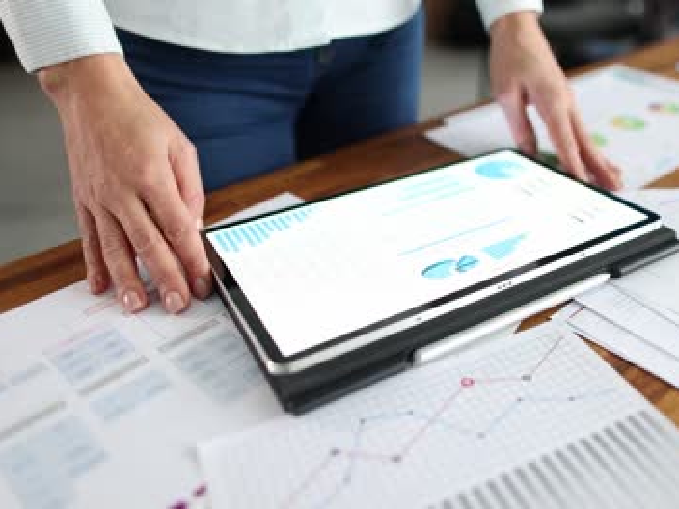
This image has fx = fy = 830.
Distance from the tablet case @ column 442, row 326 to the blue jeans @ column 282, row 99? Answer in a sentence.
The distance separating the blue jeans @ column 282, row 99 and the tablet case @ column 442, row 326 is roughly 31.1 centimeters.

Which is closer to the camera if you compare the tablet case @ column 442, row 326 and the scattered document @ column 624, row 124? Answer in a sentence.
Depth-wise, of the tablet case @ column 442, row 326 and the scattered document @ column 624, row 124, the nearer is the tablet case.

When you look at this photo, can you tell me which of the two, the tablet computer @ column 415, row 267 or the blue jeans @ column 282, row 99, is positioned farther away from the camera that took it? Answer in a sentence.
Comparing how far the tablet computer @ column 415, row 267 and the blue jeans @ column 282, row 99 are from the camera, the farther is the blue jeans.

